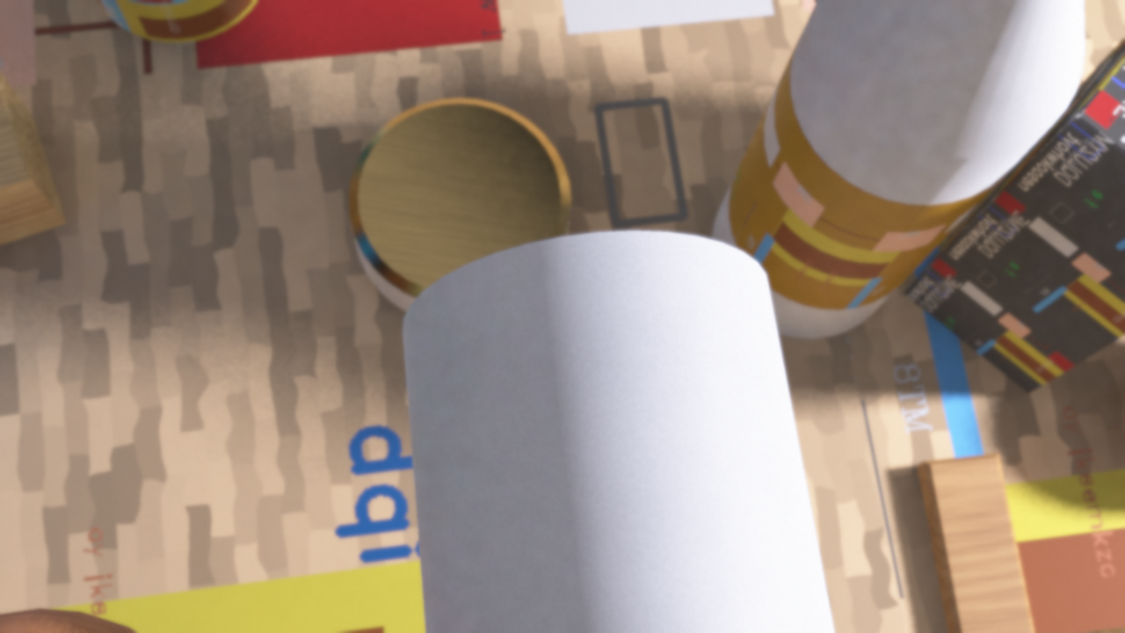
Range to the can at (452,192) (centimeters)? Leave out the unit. 53.6
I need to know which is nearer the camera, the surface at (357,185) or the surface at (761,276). surface at (761,276)
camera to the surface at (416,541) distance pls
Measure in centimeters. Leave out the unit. 53.3
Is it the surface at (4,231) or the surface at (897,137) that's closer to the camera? surface at (897,137)
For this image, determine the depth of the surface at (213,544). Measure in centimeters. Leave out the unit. 52.9
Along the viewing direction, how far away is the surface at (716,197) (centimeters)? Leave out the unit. 58.0
